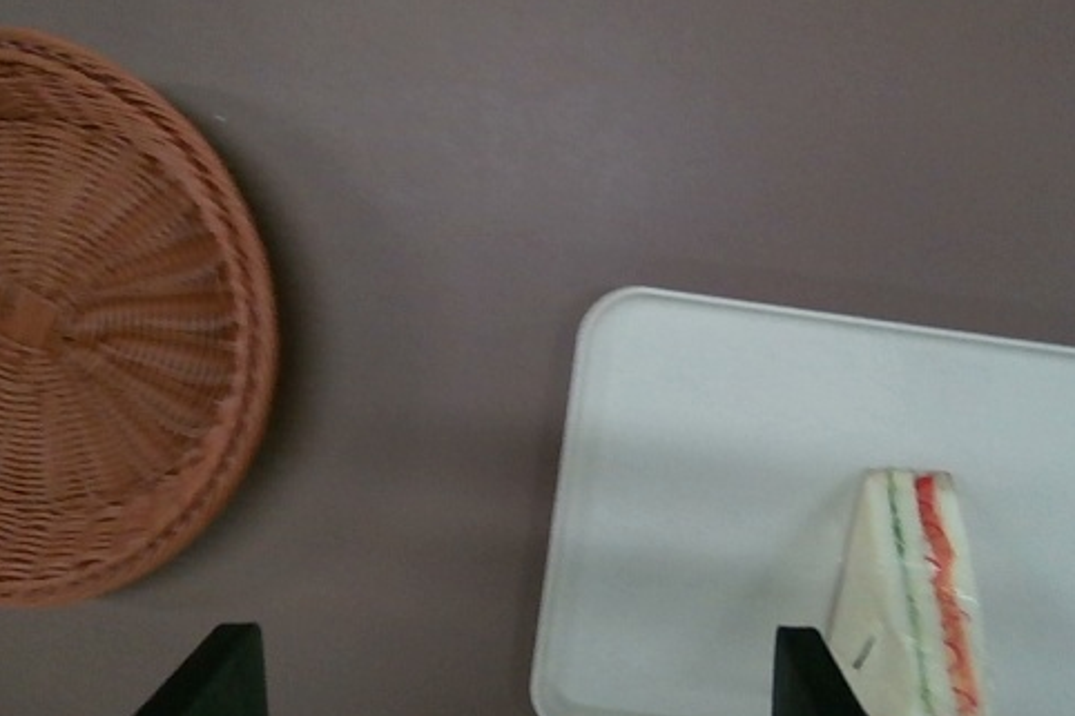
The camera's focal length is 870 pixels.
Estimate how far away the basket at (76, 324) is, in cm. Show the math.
Physical size ≈ 27.7 cm
Edges: (73, 47), (73, 598)
Apparent size = 598 - 47 = 551 px
Depth = focal length * physical size / apparent size = 870 * 27.7 / 551 = 43.7 cm
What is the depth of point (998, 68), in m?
0.47
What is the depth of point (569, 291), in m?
0.48
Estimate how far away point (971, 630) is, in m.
0.43
